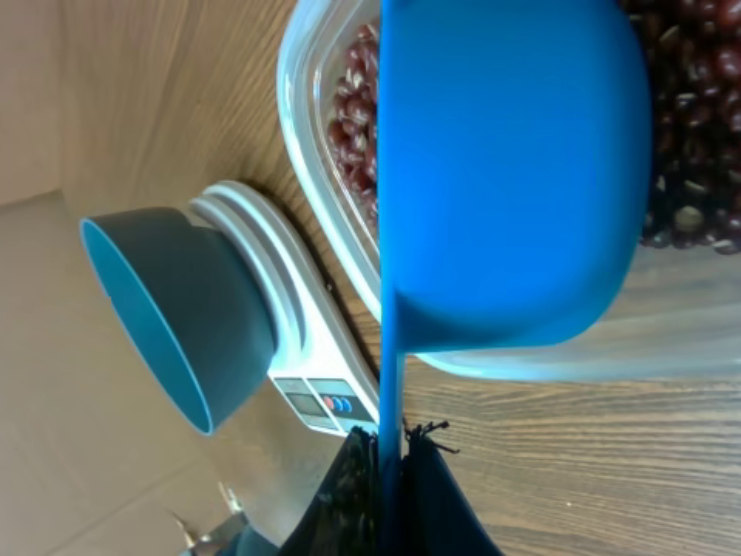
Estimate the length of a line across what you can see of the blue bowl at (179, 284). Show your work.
Real size ~ 13.6 cm
Edge pixels: (127, 211), (248, 394)
Size in the image = sqrt((248 - 127)**2 + (394 - 211)**2) = 219 px
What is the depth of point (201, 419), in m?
0.367
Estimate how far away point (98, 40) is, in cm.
45.4
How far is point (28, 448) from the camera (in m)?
0.894
